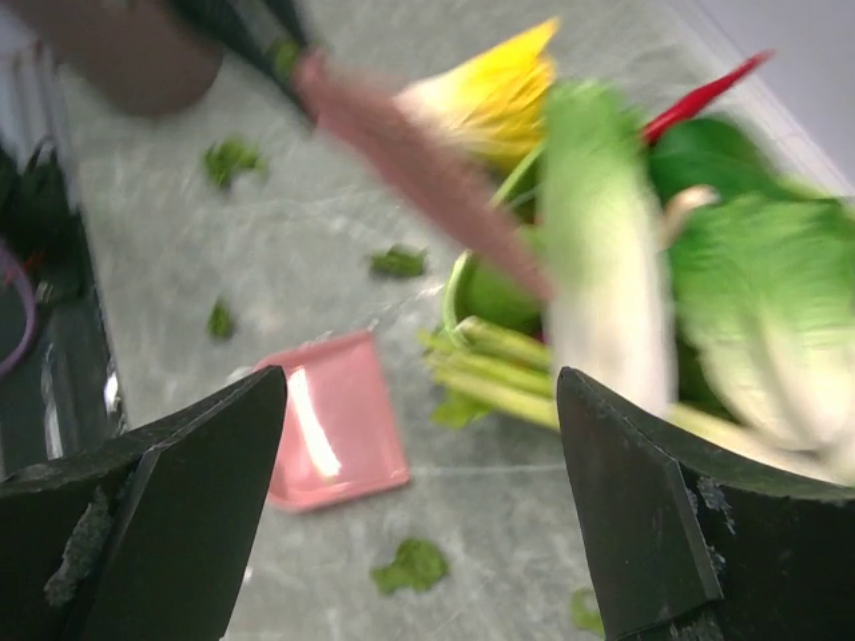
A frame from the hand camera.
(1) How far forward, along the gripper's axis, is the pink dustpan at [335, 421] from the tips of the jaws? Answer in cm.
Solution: The axial distance from the jaws to the pink dustpan at [335, 421] is 15.4 centimeters.
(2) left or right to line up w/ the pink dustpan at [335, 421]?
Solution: Measured against the claw, the pink dustpan at [335, 421] lies left.
